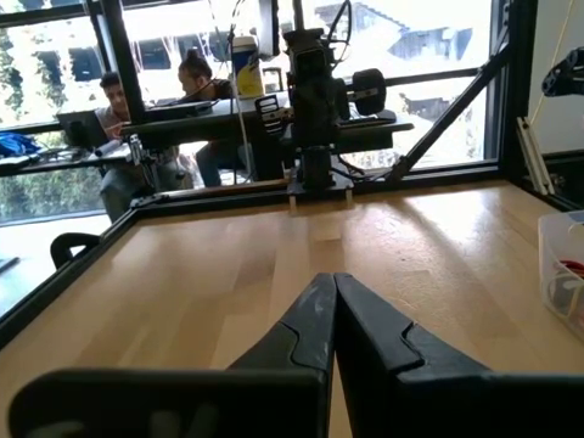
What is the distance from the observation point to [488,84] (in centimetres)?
70.9

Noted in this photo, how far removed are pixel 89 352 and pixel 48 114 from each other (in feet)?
10.080

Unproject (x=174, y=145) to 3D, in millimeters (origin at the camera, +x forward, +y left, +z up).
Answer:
(1066, 315, 198)

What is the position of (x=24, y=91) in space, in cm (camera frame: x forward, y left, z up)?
(282.5, 190.3, 90.6)

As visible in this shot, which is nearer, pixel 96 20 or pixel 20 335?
pixel 20 335

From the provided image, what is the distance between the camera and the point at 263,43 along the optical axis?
1.001m

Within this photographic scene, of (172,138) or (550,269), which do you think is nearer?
(550,269)

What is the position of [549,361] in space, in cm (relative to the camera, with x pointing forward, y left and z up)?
(30.7, -20.6, -11.5)

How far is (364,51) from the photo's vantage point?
8.964 feet

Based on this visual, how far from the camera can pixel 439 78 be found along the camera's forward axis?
280.1 centimetres

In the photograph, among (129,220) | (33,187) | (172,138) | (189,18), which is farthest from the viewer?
(33,187)

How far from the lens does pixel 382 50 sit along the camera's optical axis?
8.950ft

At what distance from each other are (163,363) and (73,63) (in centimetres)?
303.8

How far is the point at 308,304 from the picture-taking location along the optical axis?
0.083m

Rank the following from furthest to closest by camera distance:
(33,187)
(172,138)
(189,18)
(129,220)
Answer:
(33,187) > (189,18) > (172,138) > (129,220)

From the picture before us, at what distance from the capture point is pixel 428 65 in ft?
9.060

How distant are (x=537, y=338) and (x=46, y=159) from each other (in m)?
2.155

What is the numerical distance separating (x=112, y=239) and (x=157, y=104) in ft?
1.908

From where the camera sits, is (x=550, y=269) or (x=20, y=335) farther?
(x=20, y=335)

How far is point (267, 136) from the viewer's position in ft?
3.431

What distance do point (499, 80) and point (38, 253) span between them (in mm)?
3706

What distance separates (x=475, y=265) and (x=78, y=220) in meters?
3.616

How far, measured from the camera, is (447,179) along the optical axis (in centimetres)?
74.7
